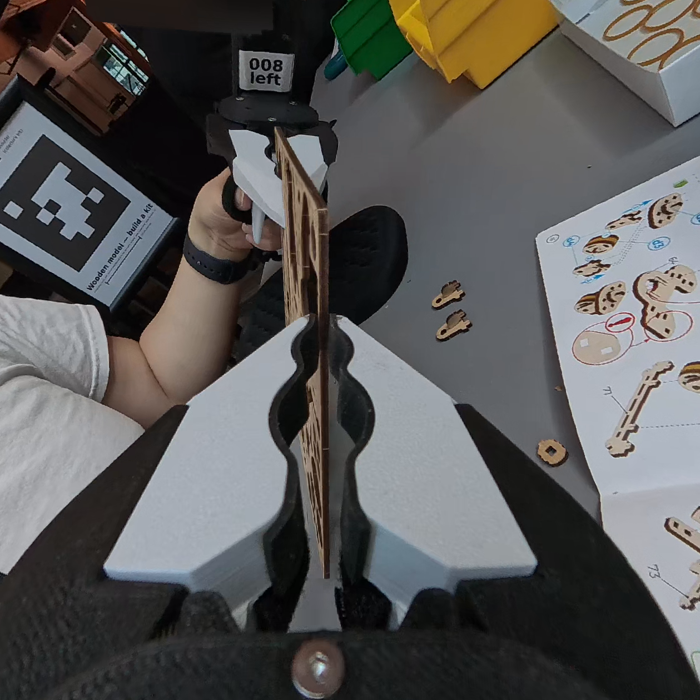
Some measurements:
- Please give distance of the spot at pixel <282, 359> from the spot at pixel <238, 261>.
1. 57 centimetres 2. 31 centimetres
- 2
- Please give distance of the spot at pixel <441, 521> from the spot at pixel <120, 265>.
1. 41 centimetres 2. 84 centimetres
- 2
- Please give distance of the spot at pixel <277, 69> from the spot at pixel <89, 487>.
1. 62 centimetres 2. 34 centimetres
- 2
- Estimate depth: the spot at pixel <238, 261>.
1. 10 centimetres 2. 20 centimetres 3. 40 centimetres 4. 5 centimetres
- 3
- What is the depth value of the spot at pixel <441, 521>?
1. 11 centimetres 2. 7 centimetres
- 2
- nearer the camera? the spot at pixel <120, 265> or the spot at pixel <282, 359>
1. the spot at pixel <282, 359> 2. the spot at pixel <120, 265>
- 1
